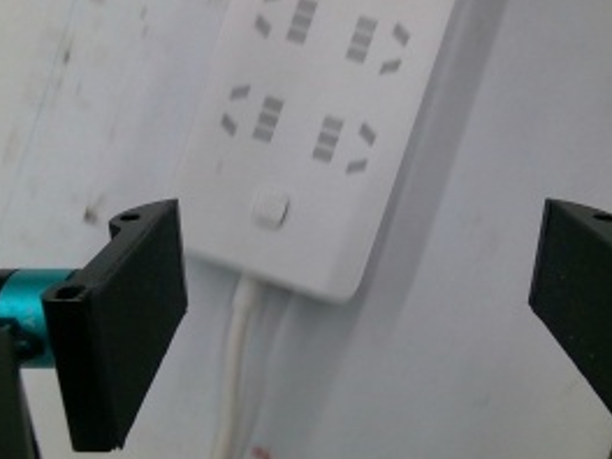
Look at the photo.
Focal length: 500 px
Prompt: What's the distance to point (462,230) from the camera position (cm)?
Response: approx. 22.5 centimetres

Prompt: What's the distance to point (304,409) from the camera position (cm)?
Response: approx. 23.0 centimetres

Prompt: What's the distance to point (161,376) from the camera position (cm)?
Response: approx. 23.4 centimetres

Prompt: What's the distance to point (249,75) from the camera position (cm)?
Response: approx. 20.1 centimetres

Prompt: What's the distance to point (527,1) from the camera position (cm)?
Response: approx. 22.3 centimetres

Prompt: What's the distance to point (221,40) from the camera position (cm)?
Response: approx. 20.2 centimetres

